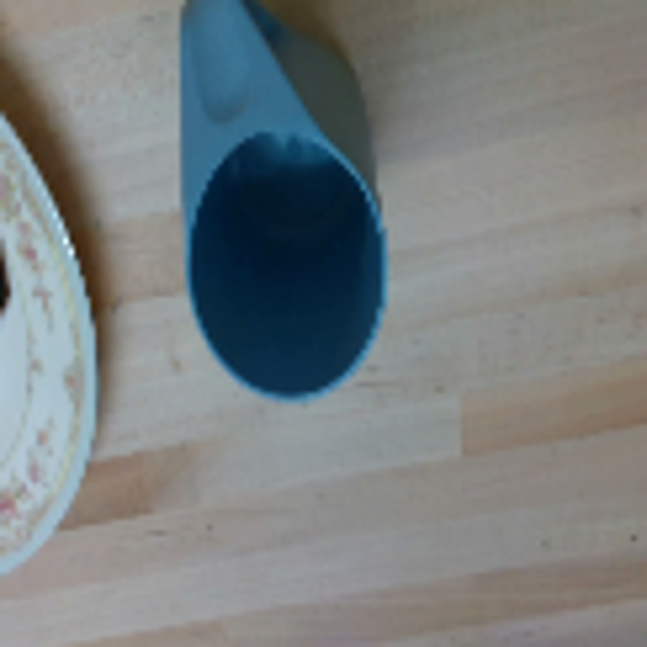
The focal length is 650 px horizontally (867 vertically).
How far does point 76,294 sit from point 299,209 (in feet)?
0.42

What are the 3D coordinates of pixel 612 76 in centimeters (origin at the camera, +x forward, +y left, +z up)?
(33.1, -14.5, 9.3)

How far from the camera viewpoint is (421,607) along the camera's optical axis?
44.5 centimetres

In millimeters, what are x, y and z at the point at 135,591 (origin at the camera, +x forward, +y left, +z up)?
(443, 126, -135)

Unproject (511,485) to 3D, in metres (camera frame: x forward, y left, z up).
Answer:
(0.411, -0.118, -0.076)

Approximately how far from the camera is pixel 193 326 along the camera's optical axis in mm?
381

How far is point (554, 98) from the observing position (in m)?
0.34

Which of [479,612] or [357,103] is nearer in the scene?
[357,103]

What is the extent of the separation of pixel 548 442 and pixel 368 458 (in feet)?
0.36

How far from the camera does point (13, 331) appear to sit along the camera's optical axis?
386 mm

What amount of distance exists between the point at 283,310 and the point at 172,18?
0.12m

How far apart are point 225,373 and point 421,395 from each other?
11.8cm

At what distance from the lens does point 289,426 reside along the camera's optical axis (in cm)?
40.0

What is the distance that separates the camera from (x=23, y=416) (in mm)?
399

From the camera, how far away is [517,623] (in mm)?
449

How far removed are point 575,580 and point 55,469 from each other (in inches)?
13.20

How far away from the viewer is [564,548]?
0.43m

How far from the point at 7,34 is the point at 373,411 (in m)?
0.25

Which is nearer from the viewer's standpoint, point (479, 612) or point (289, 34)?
point (289, 34)

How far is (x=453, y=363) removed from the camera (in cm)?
38.4
